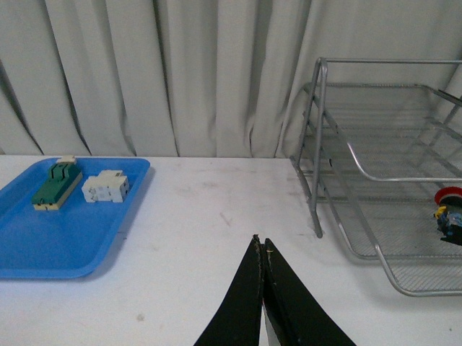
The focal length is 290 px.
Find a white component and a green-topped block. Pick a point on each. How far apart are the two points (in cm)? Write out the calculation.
White component: at (105, 187), depth ~ 53.5 cm
Green-topped block: at (57, 186), depth ~ 54.9 cm
Gap in the image plane ~ 10.0 cm
Depth gap = 54.9 - 53.5 = 1.4 cm
Straight-line distance = sqrt(gap in the image plane**2 + depth gap**2) = sqrt(10.0**2 + 1.4**2) = 10.1 cm
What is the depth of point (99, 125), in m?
0.65
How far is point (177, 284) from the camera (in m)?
0.41
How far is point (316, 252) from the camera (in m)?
0.46
